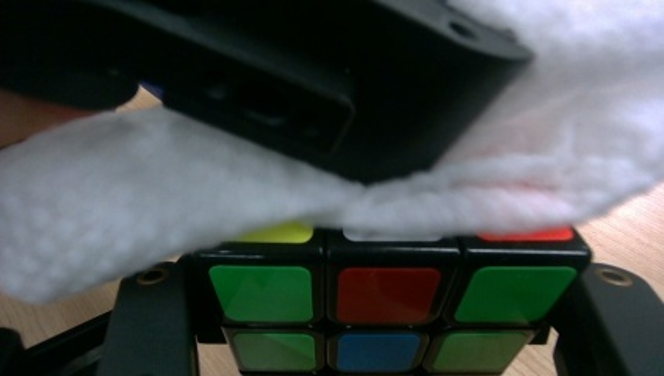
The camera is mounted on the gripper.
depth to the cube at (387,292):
0.053 metres
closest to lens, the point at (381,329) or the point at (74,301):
the point at (381,329)
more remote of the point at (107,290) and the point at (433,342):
the point at (107,290)
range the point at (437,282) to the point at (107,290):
0.161 metres
